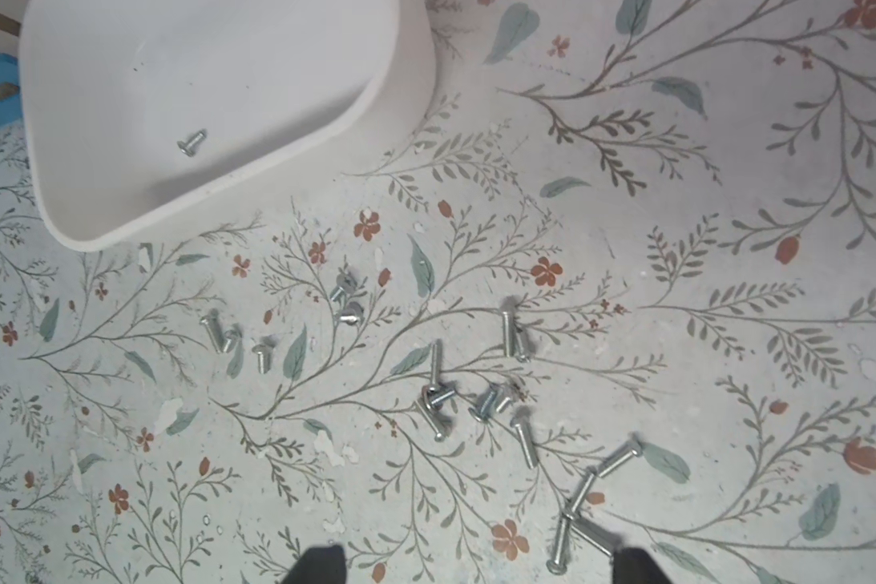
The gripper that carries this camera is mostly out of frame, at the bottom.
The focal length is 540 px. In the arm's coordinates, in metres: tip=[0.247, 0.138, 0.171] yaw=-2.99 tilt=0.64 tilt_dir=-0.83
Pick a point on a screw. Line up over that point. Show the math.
Screw: pixel (563, 526)
Going straight down, the gripper lands at: (615, 414)
Gap right in the picture ≈ -0.024 m
Gap up in the picture ≈ -0.049 m
Picture right, in the arm's axes = (cos(yaw), sin(yaw)) = (cos(-2.99), sin(-2.99)) = (-0.989, -0.151)
Picture up, in the arm's axes = (-sin(yaw), cos(yaw)) = (0.151, -0.989)
Move = gap right × picture right + gap up × picture up = -0.024 × (-0.989, -0.151) + (-0.049) × (0.151, -0.989) = (0.016, 0.052) m
Target = tip + move = (0.247, 0.138) + (0.016, 0.052) = (0.263, 0.190) m
Distance to move = √(0.016² + 0.052²) = 0.054 m
Already lined up (within 0.02 m)? 0.054 ≥ 0.02, so no
